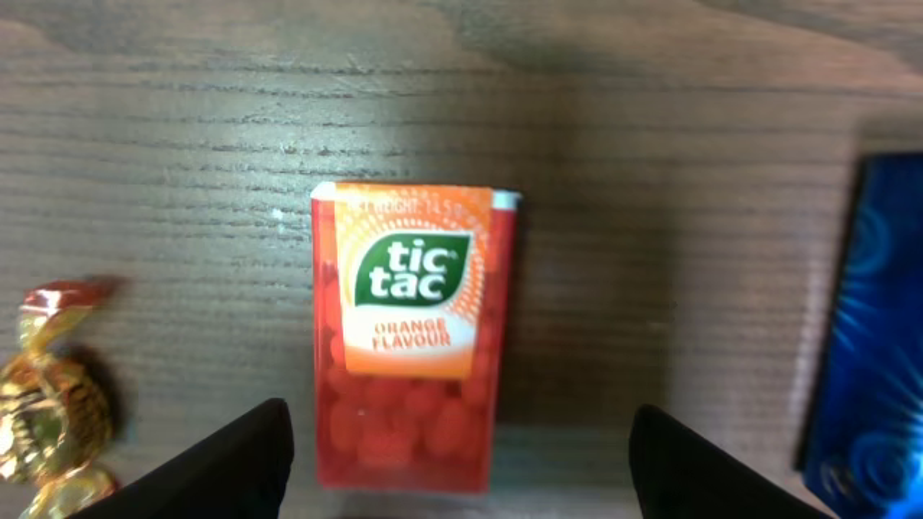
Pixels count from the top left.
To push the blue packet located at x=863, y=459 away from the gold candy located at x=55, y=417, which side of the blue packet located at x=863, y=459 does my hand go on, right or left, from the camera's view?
left
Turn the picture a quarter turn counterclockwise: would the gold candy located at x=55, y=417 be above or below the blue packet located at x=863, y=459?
below
